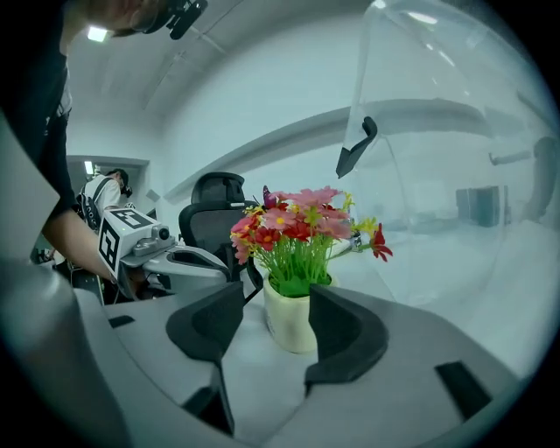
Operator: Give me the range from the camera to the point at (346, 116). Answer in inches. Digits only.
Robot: 27.1
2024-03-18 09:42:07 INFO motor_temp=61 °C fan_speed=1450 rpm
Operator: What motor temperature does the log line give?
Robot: 61 °C
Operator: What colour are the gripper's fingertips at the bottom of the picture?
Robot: The gripper's fingertips are black.
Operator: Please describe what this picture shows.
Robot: A wide-angle view past a gripper's two fingers shows a potted bunch of colourful flowers on a pale surface, with an office chair and people holding equipment in a white room.
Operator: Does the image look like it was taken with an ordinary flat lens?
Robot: No, it has strong fisheye distortion with dark rounded corners.
